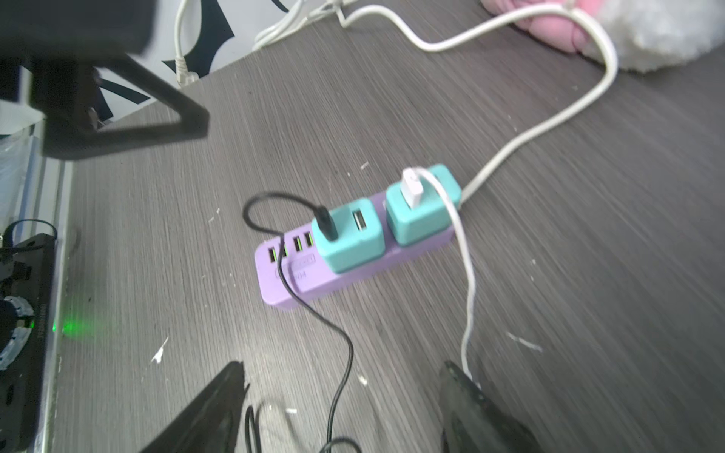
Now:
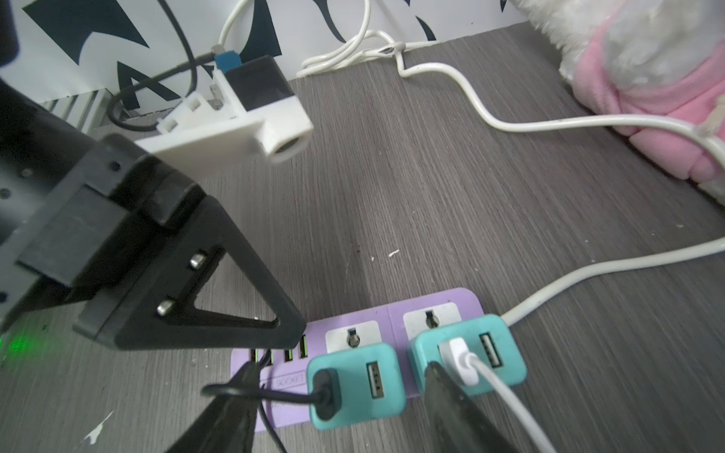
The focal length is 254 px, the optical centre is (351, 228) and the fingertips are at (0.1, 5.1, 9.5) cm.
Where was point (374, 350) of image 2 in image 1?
[356, 203]
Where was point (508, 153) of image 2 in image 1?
[442, 68]
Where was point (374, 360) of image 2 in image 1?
[357, 209]
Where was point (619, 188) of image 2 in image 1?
[529, 72]
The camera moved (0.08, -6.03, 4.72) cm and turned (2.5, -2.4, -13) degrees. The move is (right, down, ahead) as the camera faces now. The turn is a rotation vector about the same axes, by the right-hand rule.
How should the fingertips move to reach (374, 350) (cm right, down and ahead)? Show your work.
Same point in image 1: (356, 203)
Lens distortion: small
With the camera's turn undone = (356, 203) rotated by (-2.5, 2.4, 13) degrees = (371, 217)
Parallax in y = 217 − 350 = -133 px
Pixels from centre = 217 − 228 = -11 px
Depth = (focal length × move down − pixels from centre × move ahead) / parallax = (254 × (-6.03) − (-11) × 4.72) / (-133) = (-1531.62 − (-51.92)) / (-133) = -1479.7 / (-133) = 11.1 cm
Right of the camera ≈ 1.0 cm
Down from the camera ≈ 5.0 cm
From the fingertips = (right, down, depth) − fingertips = (1.0, 5.0, 11.1) − (0.1, 5.1, 9.5) = (0.9, -0.1, 1.6) cm
Would closing now pinch that exact spot? maybe
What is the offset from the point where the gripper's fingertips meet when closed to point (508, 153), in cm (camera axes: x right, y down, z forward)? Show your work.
Same point in image 1: (442, 68)
Lens distortion: small, but non-square pixels can throw off triangulation
Depth ≈ 23.4 cm
Right of the camera ≈ 14.6 cm
Down from the camera ≈ -6.4 cm
From the fingertips = (right, down, depth) − fingertips = (14.6, -6.4, 23.4) − (0.1, 5.1, 9.5) = (14.5, -11.5, 13.9) cm
Would closing now pinch that exact spot? no
